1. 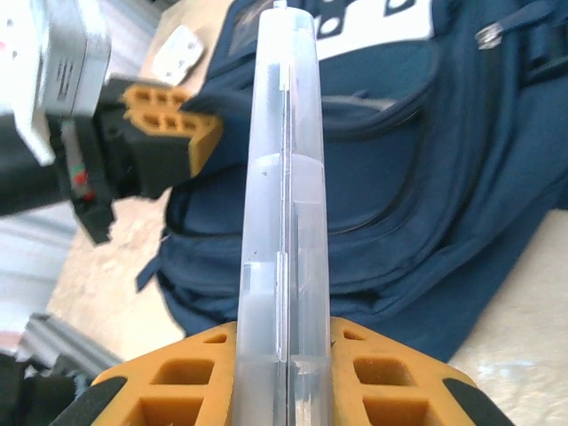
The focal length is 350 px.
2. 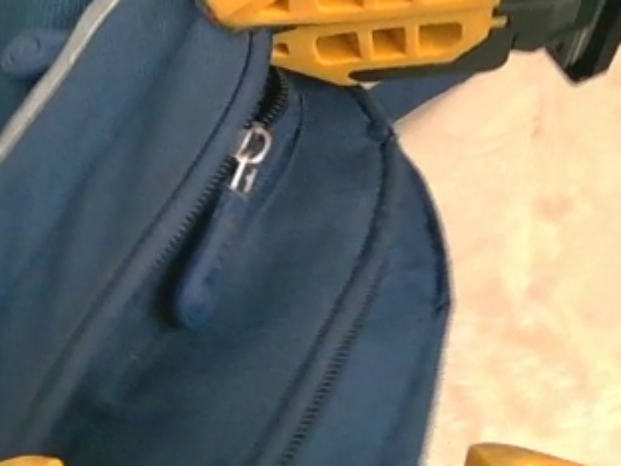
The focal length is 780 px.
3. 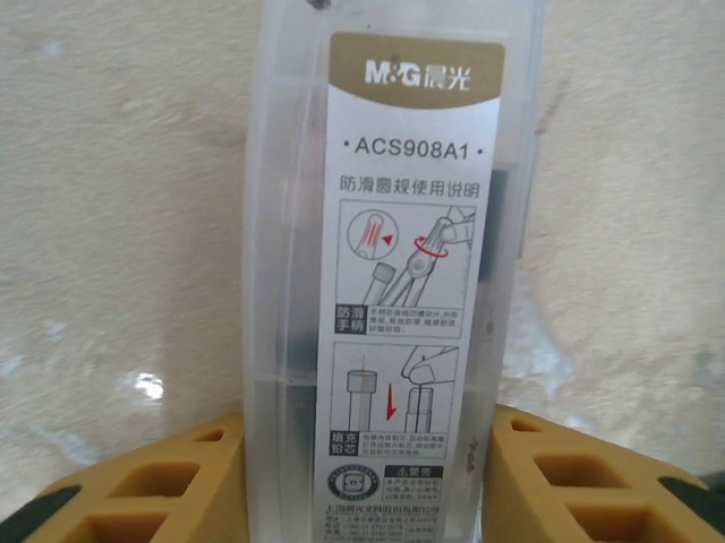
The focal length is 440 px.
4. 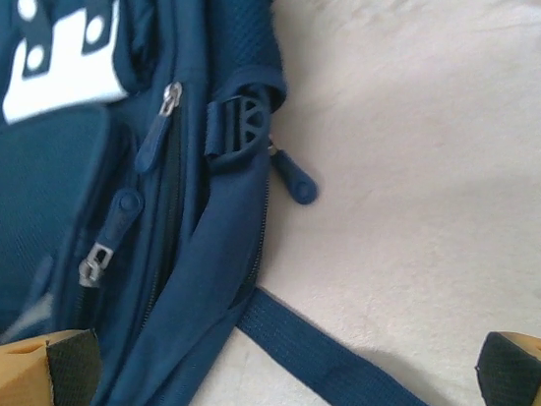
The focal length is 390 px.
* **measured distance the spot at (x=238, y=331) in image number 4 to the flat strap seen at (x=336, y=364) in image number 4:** 5.4 cm
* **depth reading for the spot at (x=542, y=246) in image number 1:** 20.5 cm
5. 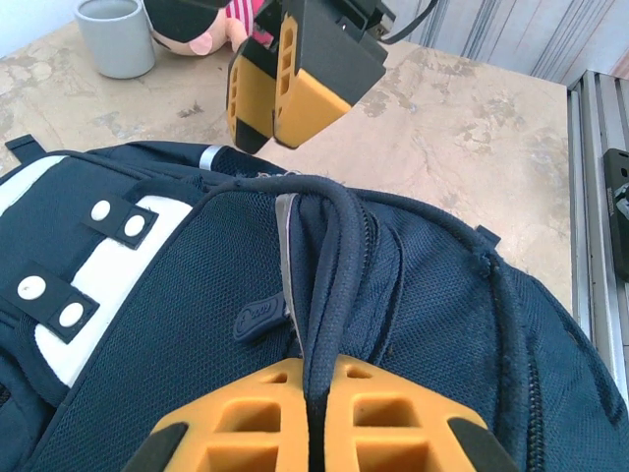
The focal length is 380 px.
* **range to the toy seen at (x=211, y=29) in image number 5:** 48.2 cm
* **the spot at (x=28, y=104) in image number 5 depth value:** 43.4 cm
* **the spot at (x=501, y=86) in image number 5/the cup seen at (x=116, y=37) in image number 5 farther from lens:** the spot at (x=501, y=86) in image number 5
